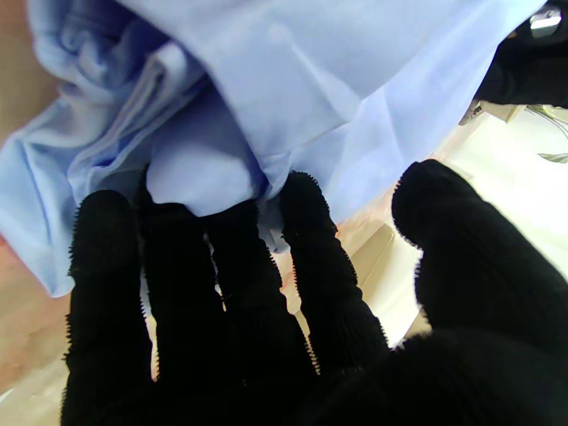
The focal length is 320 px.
(1) Judging from the image, how far is the surface at <73, 77> from the surface at <48, 73>? I need it in cm. Just the number.
Solution: 1.0
(2) I want to know how far the surface at <48, 73> is from the camera. I need it in cm. Just the number.
Solution: 8.4
(3) Which is the more distant of the surface at <178, 39> and the surface at <33, 318>?
Solution: surface at <33, 318>
